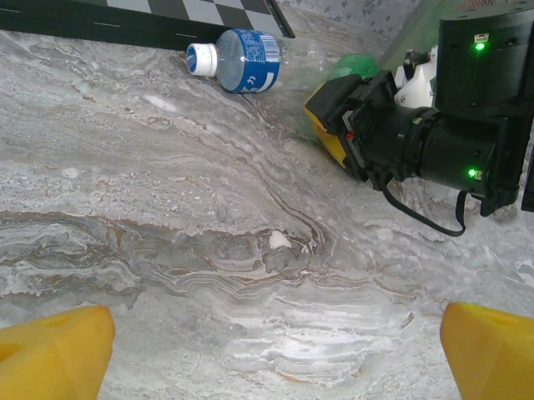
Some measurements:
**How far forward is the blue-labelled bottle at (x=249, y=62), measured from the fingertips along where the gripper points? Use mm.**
286 millimeters

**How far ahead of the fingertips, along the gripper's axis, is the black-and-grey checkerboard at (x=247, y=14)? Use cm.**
39 centimeters

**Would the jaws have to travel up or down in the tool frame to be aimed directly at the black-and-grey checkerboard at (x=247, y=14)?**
up

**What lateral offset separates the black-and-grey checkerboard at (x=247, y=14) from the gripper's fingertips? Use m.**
left 0.03 meters

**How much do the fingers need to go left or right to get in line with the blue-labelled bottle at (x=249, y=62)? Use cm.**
left 3 centimeters

